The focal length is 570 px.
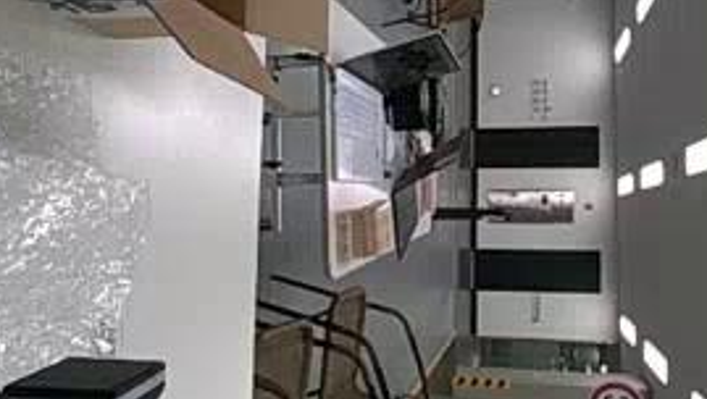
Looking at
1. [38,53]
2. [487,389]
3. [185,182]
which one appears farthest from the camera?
[487,389]

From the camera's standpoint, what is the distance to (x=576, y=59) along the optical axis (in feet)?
29.34

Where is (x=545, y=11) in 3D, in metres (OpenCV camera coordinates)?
(3.178, -3.118, 9.016)

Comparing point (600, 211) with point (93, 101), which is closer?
point (93, 101)

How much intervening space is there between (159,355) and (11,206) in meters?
0.20

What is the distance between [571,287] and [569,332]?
75.3 cm

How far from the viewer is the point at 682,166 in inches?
217.95

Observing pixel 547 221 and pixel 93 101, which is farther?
pixel 547 221

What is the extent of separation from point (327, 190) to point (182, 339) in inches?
26.55

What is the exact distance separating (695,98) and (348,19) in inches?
200.35

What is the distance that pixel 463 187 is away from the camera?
9.65 m

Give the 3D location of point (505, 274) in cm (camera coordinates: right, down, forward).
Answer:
(266.9, 131.0, 976.8)

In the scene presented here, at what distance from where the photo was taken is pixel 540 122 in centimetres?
924.0

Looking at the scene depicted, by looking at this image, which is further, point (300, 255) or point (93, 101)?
point (300, 255)

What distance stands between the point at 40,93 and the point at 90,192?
6.8 cm

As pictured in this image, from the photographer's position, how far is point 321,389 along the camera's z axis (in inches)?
77.84

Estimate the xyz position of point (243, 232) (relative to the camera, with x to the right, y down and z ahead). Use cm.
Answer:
(-11.4, 3.4, 62.6)

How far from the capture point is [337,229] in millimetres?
1220

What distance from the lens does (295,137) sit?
2.73 m

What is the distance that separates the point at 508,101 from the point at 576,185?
182.7cm

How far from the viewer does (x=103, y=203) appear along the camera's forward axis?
1.313 ft

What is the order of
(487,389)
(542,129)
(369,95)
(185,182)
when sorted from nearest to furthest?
1. (185,182)
2. (369,95)
3. (487,389)
4. (542,129)

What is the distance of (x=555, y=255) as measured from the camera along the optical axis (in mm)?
9482
